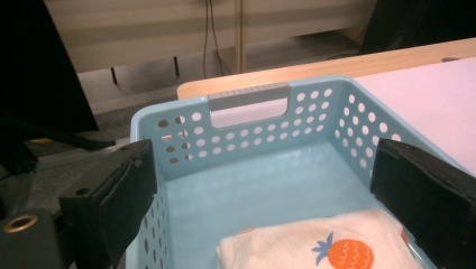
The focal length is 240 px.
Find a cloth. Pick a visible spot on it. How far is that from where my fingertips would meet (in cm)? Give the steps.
Where the fingertips would meet: pixel (259, 150), depth ≈ 11.4 cm
Cloth: pixel (314, 241), depth ≈ 19.2 cm
Forward = object depth - fingertip depth = 19.2 - 11.4 = 7.8 cm
Right of the fingertips ≈ 5.1 cm
Down from the fingertips ≈ 7.7 cm
Straight-line distance = sqrt(forward^2 + right^2 + down^2) = sqrt(7.8^2 + 5.1^2 + 7.7^2) = 12.1 cm
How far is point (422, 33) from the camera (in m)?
1.276
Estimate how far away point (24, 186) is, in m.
0.985
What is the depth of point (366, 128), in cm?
22.8
